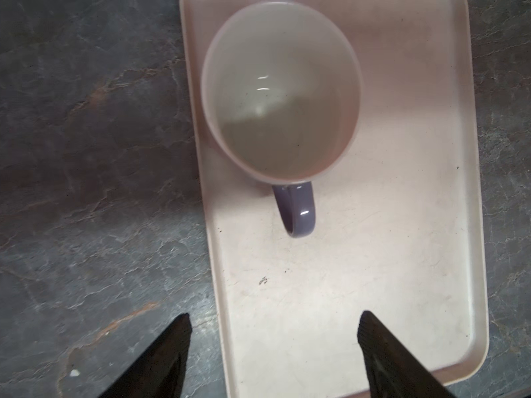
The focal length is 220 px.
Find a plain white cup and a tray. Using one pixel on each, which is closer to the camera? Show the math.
Plain white cup: at (280, 131), depth ≈ 19.6 cm
Tray: at (391, 256), depth ≈ 22.5 cm
Depths: 19.6 < 22.5
Closer to the camera: plain white cup
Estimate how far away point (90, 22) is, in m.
0.178
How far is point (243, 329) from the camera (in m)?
0.202
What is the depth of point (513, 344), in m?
0.258
